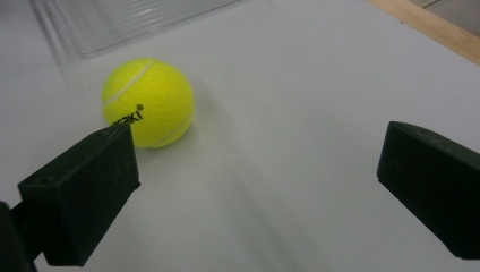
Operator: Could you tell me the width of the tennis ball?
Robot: roughly 6.1 cm
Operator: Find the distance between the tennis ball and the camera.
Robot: roughly 15.9 cm
